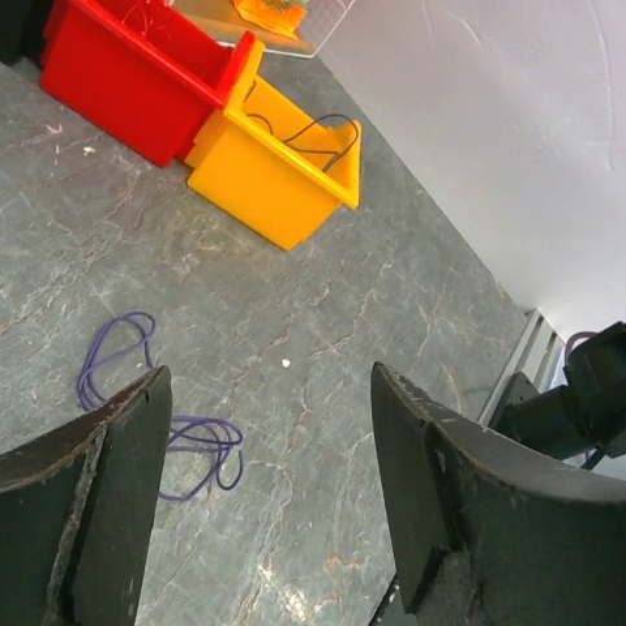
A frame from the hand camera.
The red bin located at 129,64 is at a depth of 13.2 inches.
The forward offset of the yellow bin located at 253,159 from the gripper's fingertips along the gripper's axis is 9.6 inches.
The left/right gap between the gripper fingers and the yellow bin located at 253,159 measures 0.5 inches to the left.
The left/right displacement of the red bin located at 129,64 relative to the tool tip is 3.7 inches to the left.
